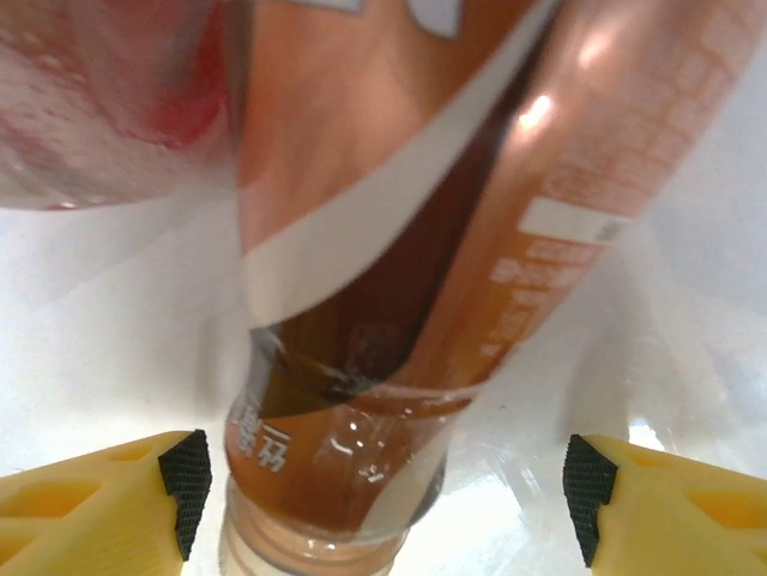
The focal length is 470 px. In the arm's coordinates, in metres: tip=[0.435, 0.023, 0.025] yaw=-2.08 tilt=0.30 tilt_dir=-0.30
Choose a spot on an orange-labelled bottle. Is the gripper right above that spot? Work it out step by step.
Orange-labelled bottle: at (396, 276)
Going straight down, the gripper lands at: (387, 456)
Gap right in the picture ≈ 0.003 m
Gap up in the picture ≈ 0.040 m
Picture right, in the arm's axes = (cos(yaw), sin(yaw)) = (cos(-2.08), sin(-2.08)) = (-0.487, -0.873)
Picture up, in the arm's axes = (-sin(yaw), cos(yaw)) = (0.873, -0.487)
Move = gap right × picture right + gap up × picture up = 0.003 × (-0.487, -0.873) + 0.040 × (0.873, -0.487) = (0.033, -0.022) m
Target = tip + move = (0.435, 0.023) + (0.033, -0.022) = (0.468, 0.001) m
Distance to move = √(0.033² + (-0.022)²) = 0.040 m
Lined up (within 0.02 m)? 0.040 ≥ 0.02, so no
